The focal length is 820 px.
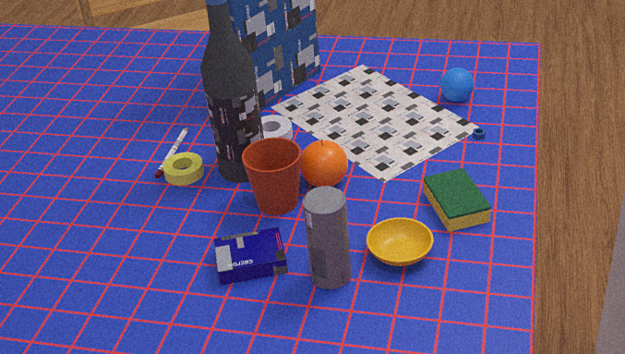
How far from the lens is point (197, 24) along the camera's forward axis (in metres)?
2.560

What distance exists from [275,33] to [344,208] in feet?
1.585

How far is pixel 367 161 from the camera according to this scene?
1.276 metres

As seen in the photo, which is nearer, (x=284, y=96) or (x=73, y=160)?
(x=73, y=160)

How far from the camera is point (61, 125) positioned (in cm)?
143.6

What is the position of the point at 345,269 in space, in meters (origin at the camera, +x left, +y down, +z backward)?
(-0.042, 0.118, -1.045)

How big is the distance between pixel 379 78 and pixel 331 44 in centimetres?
16.3

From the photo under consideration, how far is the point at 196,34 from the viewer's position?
167.4 centimetres

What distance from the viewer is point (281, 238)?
1107 millimetres

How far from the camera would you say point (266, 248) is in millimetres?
1095

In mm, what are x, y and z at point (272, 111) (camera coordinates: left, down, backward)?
(69, -113, -1416)

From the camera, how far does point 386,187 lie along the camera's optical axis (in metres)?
1.221

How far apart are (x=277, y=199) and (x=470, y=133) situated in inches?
13.89

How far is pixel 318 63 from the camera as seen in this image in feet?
4.908

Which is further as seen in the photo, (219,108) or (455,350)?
(219,108)

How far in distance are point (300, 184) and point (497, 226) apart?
30.2 centimetres

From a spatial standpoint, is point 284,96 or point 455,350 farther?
point 284,96
